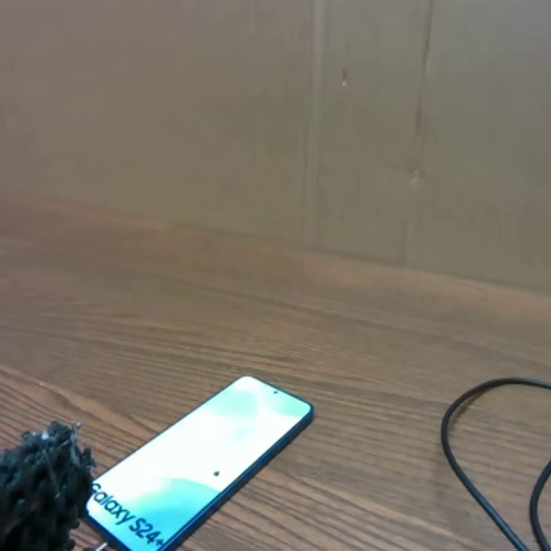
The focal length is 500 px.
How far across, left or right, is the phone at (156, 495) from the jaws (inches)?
4.4 in left.

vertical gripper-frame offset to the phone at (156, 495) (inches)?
7.0 in down.

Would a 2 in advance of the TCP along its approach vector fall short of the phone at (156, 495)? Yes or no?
Yes.

